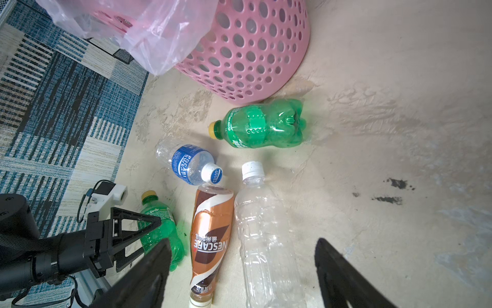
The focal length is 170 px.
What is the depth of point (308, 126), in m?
0.245
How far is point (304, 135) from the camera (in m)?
0.245
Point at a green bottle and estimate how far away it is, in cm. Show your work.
Position in the image: (257, 125)
Endpoints: (257, 104), (257, 147)
Apparent size = 147 - 104 = 43 px
Actual size ~ 5.6 cm
Depth = focal length * actual size / apparent size = 170 * 5.6 / 43 = 22.1 cm
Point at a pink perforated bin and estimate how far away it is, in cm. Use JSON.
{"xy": [246, 58], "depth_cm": 21.7}
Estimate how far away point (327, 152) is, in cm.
22.1
